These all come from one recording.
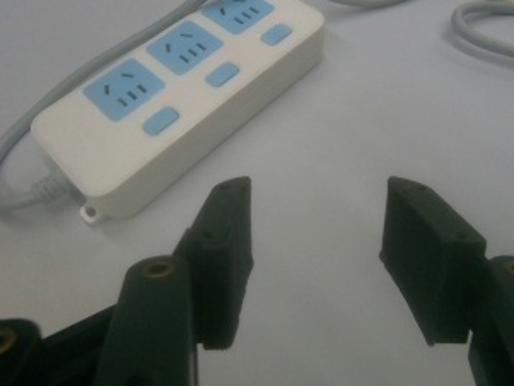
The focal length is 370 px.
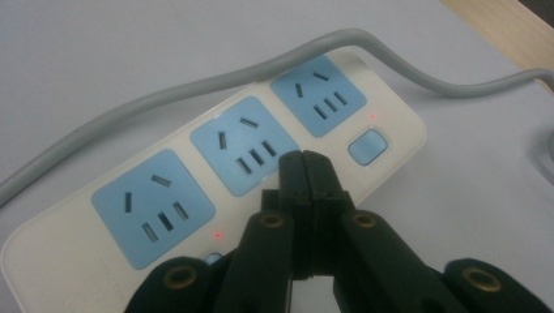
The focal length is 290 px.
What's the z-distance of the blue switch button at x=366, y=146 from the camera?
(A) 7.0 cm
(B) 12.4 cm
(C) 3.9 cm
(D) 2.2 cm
(B) 12.4 cm
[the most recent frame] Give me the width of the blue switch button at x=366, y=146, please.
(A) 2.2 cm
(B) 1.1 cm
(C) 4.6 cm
(B) 1.1 cm
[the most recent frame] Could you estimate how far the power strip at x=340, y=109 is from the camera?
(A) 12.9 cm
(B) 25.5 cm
(A) 12.9 cm
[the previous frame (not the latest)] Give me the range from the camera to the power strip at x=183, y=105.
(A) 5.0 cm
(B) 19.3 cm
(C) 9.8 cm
(B) 19.3 cm
